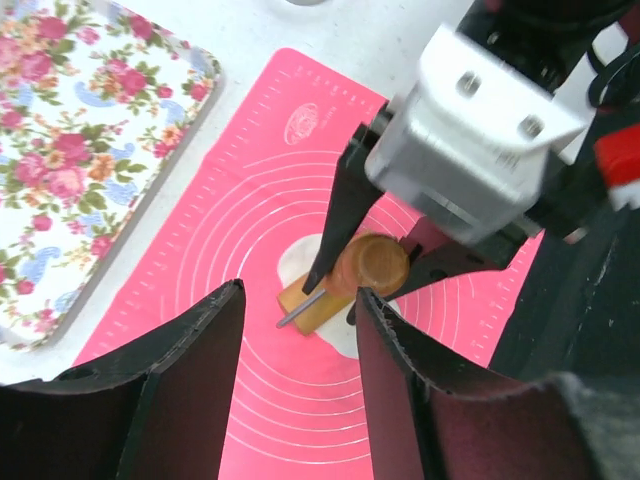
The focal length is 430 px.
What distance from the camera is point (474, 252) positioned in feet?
0.57

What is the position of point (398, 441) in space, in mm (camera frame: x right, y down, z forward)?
(13, 35, 74)

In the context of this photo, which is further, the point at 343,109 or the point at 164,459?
the point at 343,109

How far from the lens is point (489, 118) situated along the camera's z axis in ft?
0.36

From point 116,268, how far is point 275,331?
0.14 metres

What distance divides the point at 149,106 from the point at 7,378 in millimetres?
253

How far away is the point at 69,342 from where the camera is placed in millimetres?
342

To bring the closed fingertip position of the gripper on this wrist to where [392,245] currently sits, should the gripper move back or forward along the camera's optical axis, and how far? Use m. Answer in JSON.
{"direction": "forward", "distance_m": 0.042}

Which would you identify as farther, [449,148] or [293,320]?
[293,320]

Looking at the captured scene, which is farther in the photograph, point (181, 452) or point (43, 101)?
point (43, 101)

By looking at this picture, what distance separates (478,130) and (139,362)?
93 mm

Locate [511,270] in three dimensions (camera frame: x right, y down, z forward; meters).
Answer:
(0.172, 0.028, 0.390)

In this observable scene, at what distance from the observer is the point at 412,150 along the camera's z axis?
112 mm

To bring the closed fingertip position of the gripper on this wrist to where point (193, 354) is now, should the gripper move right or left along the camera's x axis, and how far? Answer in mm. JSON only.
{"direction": "left", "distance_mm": 19}

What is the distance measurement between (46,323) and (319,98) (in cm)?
30.4

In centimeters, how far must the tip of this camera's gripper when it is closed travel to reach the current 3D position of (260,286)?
22.2

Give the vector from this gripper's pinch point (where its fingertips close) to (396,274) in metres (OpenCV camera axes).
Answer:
(0.041, -0.004, 0.038)

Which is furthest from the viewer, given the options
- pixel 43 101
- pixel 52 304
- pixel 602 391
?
pixel 43 101

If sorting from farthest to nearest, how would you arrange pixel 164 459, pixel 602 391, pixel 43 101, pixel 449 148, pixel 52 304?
pixel 43 101
pixel 52 304
pixel 449 148
pixel 164 459
pixel 602 391

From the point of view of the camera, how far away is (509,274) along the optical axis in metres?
0.39

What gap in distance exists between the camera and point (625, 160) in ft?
0.34

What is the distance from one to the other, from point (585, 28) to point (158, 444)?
196 mm

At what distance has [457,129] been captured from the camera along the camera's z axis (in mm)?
110

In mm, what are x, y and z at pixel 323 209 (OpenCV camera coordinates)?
(3, -27, 386)

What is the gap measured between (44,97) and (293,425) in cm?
35.7

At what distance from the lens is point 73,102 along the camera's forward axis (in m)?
0.38

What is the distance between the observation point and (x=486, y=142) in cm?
10.9
